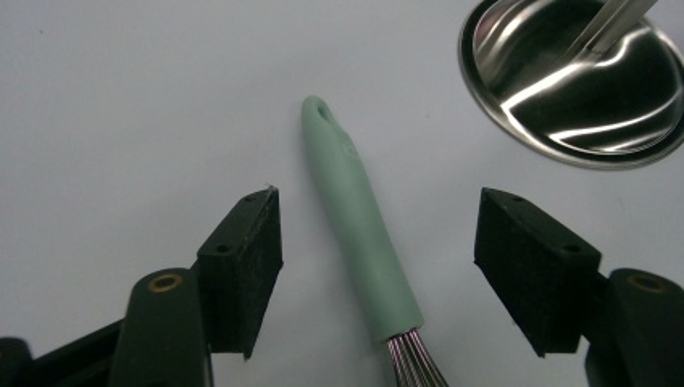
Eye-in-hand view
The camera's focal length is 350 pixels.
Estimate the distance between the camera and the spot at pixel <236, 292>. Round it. 7 centimetres
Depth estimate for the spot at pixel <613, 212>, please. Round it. 19 centimetres
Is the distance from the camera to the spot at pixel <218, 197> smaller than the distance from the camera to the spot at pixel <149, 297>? Nope
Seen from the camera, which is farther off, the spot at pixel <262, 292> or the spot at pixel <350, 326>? The spot at pixel <350, 326>
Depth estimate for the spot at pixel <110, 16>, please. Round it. 22 centimetres
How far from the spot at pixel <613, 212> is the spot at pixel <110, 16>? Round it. 32 centimetres
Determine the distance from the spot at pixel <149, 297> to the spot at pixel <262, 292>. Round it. 3 centimetres
